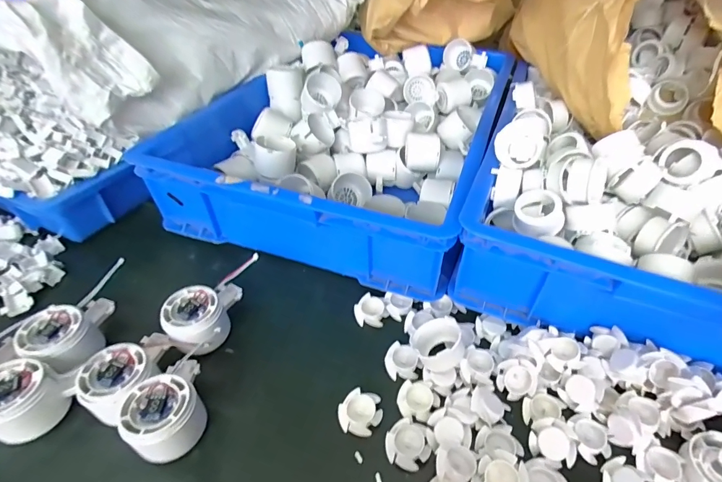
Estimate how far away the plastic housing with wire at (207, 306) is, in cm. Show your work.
Opposite edges: (161, 305), (259, 258)
Actual size ≈ 11.9 cm
Size in the image = √((259 − 161)² + (305 − 258)²) = 109 px
Focal length ≈ 390 px
Depth = focal length × actual size ÷ size in the image = 390 × 11.9 ÷ 109 = 42.6 cm
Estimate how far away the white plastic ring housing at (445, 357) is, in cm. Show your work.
Opposite edges: (410, 344), (464, 344)
Actual size ≈ 5.8 cm
Size in the image = 464 − 410 = 54 px
Depth = focal length × actual size ÷ size in the image = 390 × 5.8 ÷ 54 = 41.9 cm
